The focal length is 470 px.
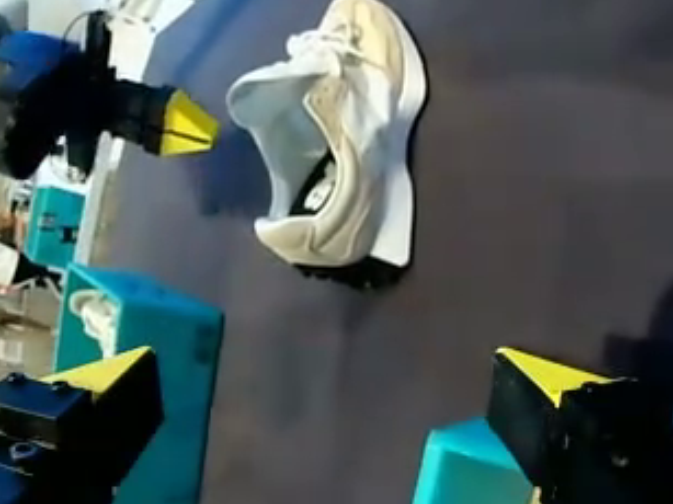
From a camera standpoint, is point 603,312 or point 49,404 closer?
point 49,404

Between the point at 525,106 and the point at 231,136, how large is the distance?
1.483 ft

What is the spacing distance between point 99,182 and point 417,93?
141.3 cm

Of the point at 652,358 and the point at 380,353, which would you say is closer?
the point at 652,358

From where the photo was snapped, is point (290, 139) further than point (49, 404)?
Yes

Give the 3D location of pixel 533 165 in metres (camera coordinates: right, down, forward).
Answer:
(0.145, -0.060, 0.315)

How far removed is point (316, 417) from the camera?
1.429 ft

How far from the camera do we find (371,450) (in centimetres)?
38.1

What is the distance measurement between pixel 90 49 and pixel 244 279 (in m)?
0.351

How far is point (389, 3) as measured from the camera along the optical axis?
1.479 ft

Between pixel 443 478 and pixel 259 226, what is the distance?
22.8 cm

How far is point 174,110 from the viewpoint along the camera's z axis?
0.942 ft

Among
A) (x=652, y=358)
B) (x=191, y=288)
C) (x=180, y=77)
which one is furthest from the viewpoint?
(x=180, y=77)

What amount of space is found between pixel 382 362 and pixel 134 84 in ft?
0.970

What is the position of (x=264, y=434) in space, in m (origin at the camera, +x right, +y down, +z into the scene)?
(-0.079, 0.207, 0.488)

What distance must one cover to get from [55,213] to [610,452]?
1718 mm

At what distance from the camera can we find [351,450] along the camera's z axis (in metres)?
0.396

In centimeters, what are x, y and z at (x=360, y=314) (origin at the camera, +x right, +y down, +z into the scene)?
(2.2, 5.7, 41.7)

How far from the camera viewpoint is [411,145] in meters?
0.405

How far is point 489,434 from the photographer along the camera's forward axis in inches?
7.11

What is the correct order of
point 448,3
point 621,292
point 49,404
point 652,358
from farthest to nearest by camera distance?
point 448,3 > point 621,292 > point 652,358 > point 49,404

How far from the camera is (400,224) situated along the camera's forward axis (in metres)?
0.380

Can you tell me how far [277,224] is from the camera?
342mm
